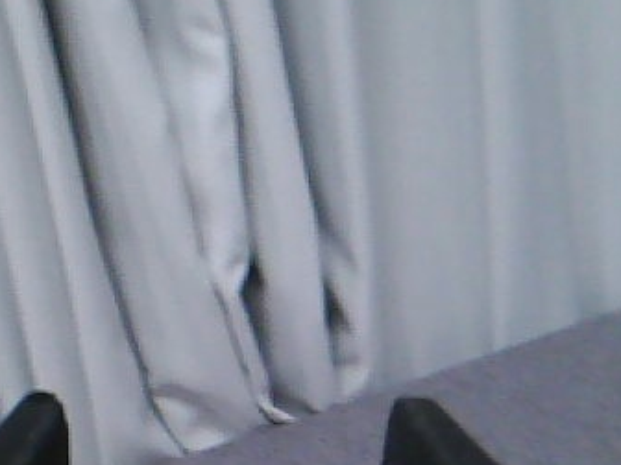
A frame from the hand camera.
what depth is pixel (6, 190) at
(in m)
roughly 0.545 m
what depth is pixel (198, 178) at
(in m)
roughly 0.595 m
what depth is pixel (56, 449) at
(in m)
roughly 0.101 m
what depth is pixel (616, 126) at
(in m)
roughly 0.813 m
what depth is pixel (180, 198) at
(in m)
roughly 0.591 m
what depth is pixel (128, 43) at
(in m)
roughly 0.551 m
